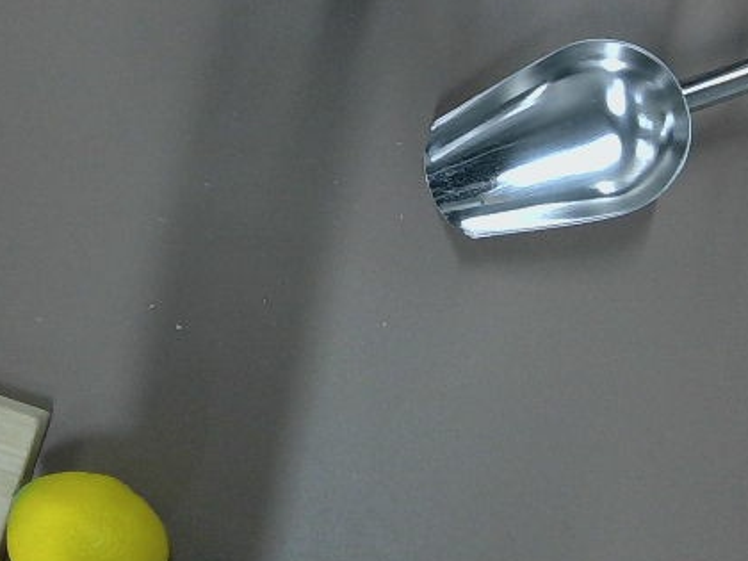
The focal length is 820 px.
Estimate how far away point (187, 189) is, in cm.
47.9
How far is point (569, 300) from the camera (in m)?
0.48
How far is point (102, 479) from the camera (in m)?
0.44
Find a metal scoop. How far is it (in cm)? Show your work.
Pixel: (579, 139)
Edges: (628, 43), (656, 198)
Size in the image = sqrt((656 - 628)^2 + (198 - 43)^2) = 158 px
Actual size ≈ 8.5 cm
Distance from the camera = focal length * actual size / size in the image = 820 * 8.5 / 158 = 44.1 cm
